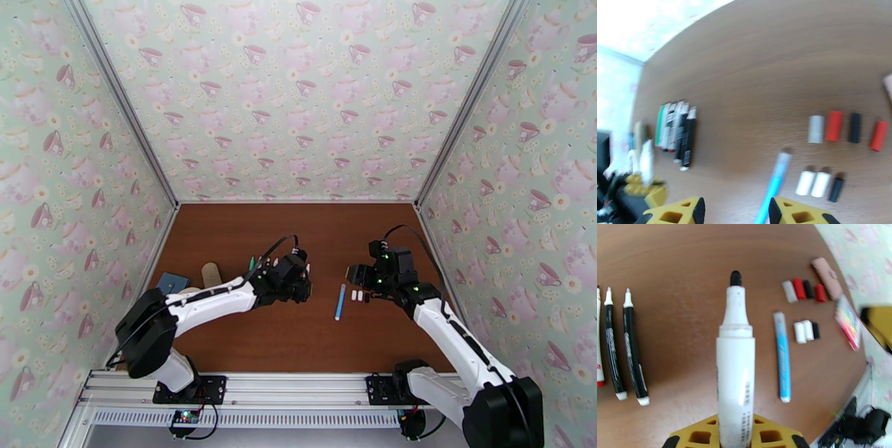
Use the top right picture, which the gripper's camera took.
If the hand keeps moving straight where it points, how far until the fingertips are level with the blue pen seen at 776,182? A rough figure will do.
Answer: Around 9 centimetres forward.
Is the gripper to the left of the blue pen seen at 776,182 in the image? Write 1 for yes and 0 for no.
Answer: 1
